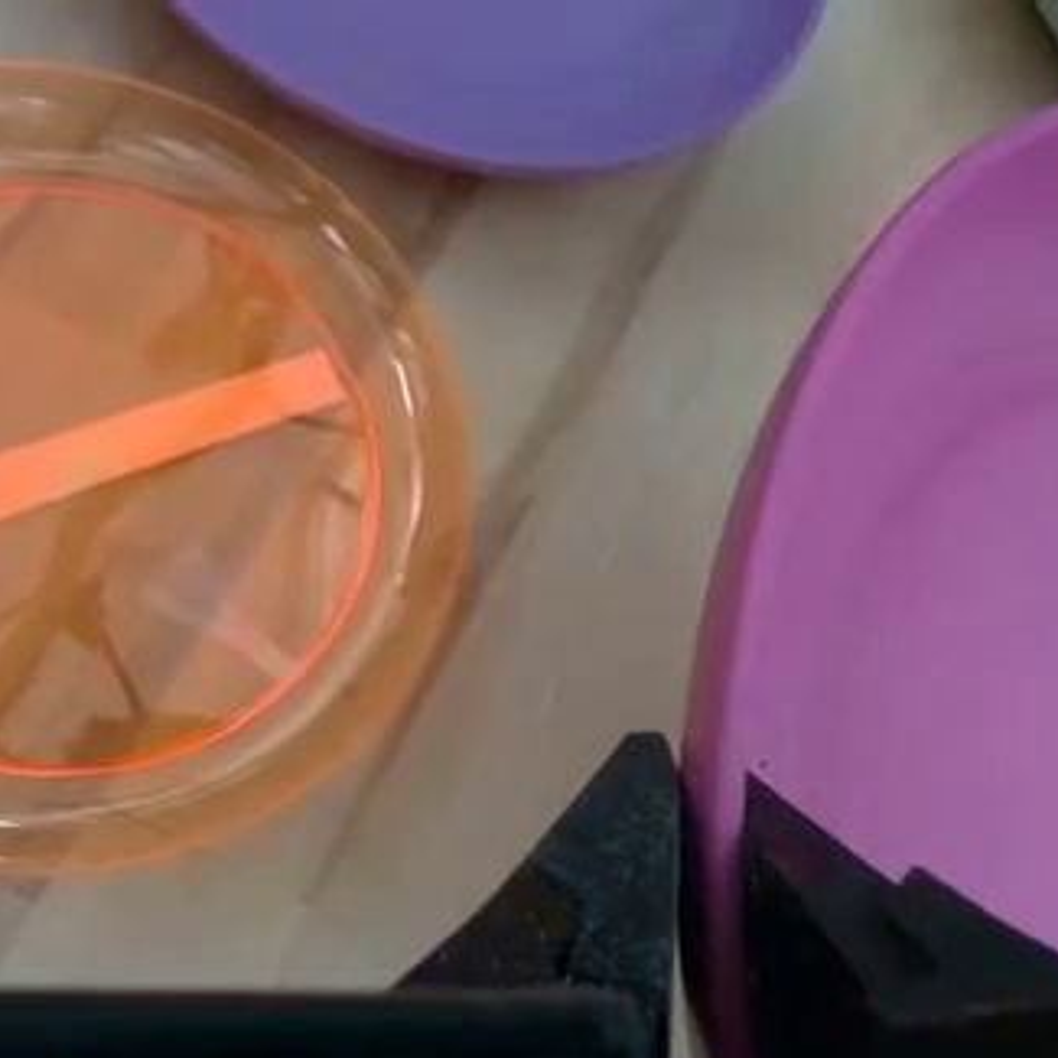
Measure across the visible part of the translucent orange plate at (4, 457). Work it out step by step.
Physical span ≈ 16.2 cm
Edges: (6, 66), (6, 870)
Span in pixels = 870 - 66 = 804 px
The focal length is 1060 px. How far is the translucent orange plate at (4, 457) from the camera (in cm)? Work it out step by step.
Distance from the camera = focal length × physical span / span in pixels = 1060 × 16.2 / 804 = 21.4 cm
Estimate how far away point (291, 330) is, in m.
0.230
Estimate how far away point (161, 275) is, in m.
0.221
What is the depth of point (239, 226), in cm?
22.9
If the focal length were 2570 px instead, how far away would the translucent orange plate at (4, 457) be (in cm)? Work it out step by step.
Distance from the camera = focal length × physical span / span in pixels = 2570 × 16.2 / 804 = 51.8 cm
